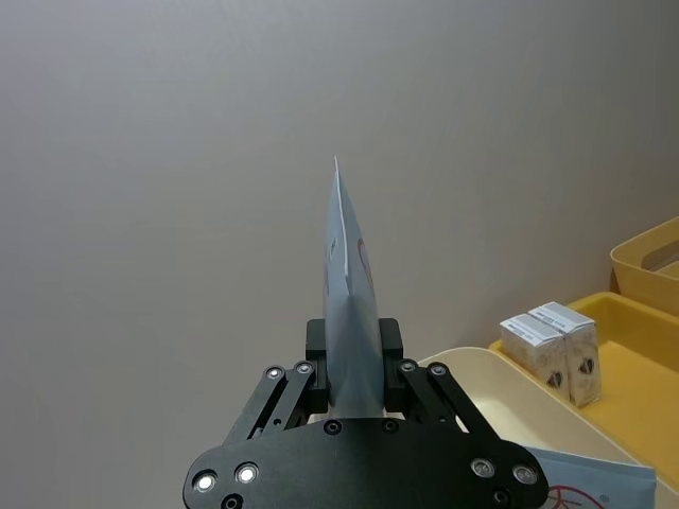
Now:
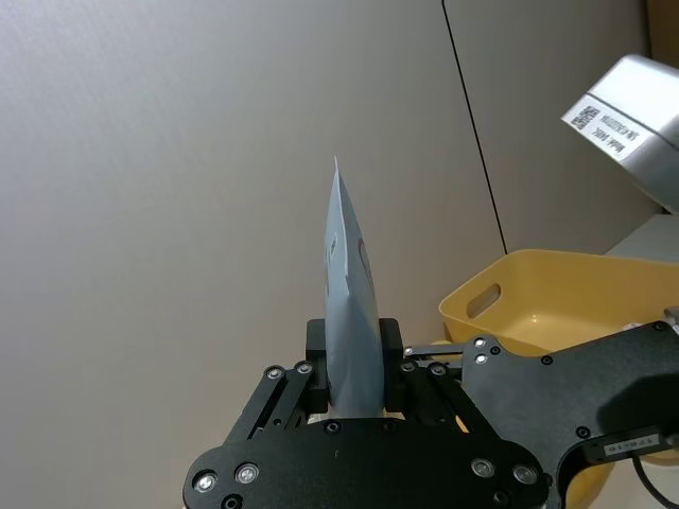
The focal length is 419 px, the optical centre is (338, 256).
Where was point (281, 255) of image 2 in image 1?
[447, 170]
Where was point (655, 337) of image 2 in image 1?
out of view
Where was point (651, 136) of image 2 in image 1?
out of view
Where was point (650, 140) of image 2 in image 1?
out of view
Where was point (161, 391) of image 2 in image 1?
[315, 293]
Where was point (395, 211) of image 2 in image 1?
[578, 136]
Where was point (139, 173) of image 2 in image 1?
[320, 65]
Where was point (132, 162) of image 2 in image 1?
[314, 52]
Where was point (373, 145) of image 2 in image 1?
[567, 54]
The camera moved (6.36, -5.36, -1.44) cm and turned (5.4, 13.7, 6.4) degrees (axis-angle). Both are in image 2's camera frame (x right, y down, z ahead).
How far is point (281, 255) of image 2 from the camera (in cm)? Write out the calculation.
Same point in image 1: (447, 170)
Lens distortion: small
With the camera's turn undone = (447, 170) rotated by (-5.4, -13.7, -6.4) degrees = (336, 207)
Disparity in x = 336 - 281 = 55 px
Pixels from centre = 336 - 338 = -2 px
Depth = (focal length · move right - pixels from centre · move ahead) / disparity = (419 · 6.36 - (-2) · (-1.44)) / 55 = (2664.84 - 2.88) / 55 = 2661.96 / 55 = 48.4 cm
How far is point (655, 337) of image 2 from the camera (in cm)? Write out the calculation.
Same point in image 1: out of view, so can't triangulate
Depth by eye ≈ 17.8 cm
